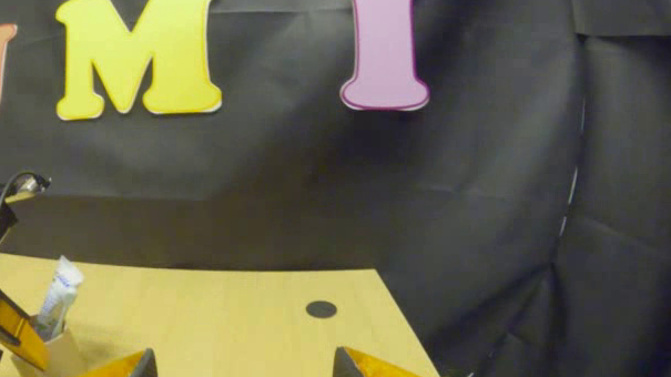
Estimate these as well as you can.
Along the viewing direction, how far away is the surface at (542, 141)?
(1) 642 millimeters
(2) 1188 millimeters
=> (1)
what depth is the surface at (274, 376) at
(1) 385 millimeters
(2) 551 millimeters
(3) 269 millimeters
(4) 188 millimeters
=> (1)
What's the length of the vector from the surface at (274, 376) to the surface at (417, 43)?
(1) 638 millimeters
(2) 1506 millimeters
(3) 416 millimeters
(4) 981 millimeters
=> (1)
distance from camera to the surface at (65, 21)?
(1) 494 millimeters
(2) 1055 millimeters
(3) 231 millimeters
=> (1)
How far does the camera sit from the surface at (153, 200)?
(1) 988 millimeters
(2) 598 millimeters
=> (2)
